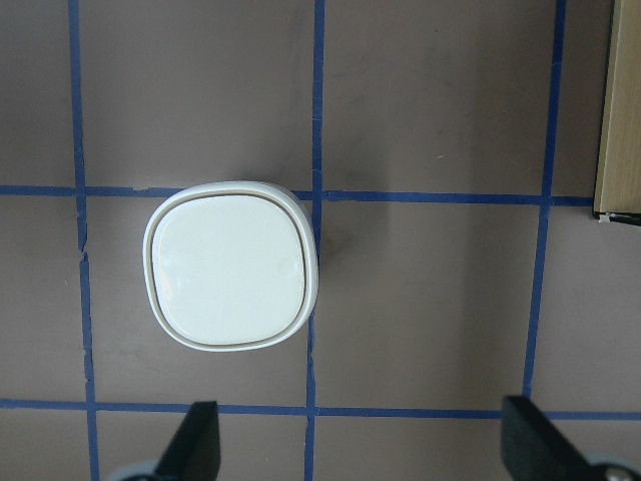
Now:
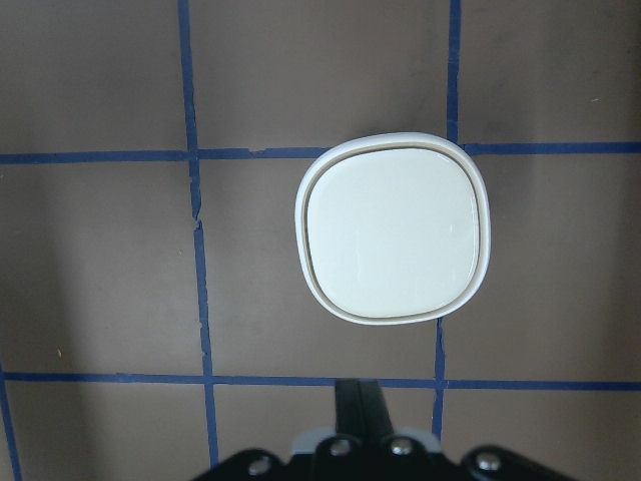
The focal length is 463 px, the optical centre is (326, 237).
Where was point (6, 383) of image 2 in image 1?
out of view
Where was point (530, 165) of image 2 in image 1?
[386, 211]
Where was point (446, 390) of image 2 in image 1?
[317, 417]
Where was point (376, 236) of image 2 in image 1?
[213, 272]
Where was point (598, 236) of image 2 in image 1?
[448, 276]
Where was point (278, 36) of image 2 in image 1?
[161, 89]
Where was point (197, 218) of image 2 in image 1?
[83, 251]
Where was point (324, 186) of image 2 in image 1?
[165, 227]
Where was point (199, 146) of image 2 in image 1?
[87, 184]
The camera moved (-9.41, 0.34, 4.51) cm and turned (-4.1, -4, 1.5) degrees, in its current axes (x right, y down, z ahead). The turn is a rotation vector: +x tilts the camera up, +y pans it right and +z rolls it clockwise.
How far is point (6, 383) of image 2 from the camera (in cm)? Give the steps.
In image 1: out of view, so can't triangulate
Depth: about 51.5 cm
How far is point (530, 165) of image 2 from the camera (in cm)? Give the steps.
In image 1: (386, 211)
Lens distortion: small
With the camera's turn undone = (386, 211) rotated by (4.1, 4, -1.5) degrees = (419, 175)
Shift in x = 419 - 530 = -111 px
Pixels from centre = 419 - 326 = 93 px
Depth = (focal length * move right - pixels from centre * move ahead) / shift = (463 * (-9.41) - 93 * 4.51) / (-111) = (-4356.83 - 419.43) / (-111) = -4776.26 / (-111) = 43.0 cm
